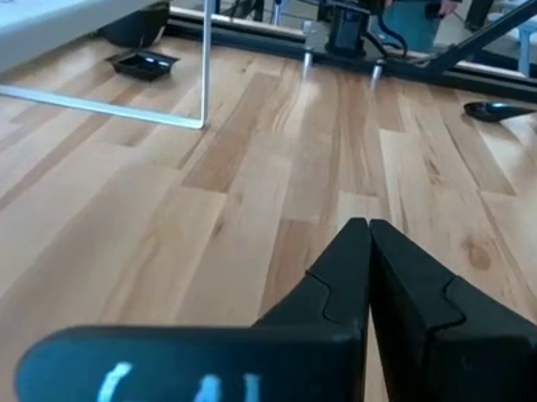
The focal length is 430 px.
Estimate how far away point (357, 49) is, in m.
0.684
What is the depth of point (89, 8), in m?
0.188
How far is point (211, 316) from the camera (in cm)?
25.1
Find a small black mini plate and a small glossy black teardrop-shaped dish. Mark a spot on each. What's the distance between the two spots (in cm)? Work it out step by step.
Small black mini plate: pixel (143, 64), depth ≈ 53.4 cm
Small glossy black teardrop-shaped dish: pixel (487, 111), depth ≈ 60.8 cm
Offset across the image ≈ 45.5 cm
Depth offset = 60.8 − 53.4 = 7.4 cm
Straight-line distance = √(offset across the image² + depth offset²) = √(45.5² + 7.4²) = 46.1 cm
